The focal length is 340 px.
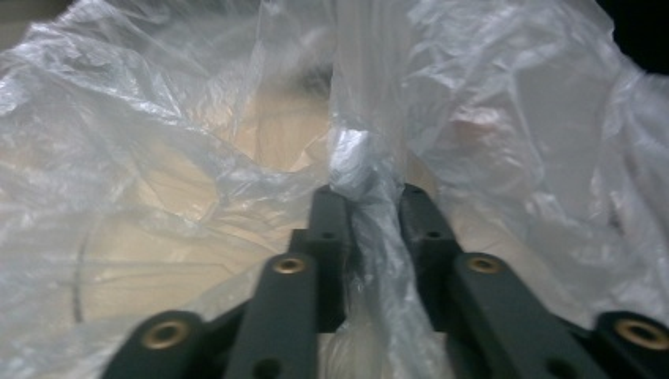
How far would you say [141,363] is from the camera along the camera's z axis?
52 mm

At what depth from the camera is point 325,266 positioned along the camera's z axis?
0.259 ft

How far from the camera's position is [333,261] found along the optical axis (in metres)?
0.079

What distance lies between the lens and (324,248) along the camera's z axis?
0.079m
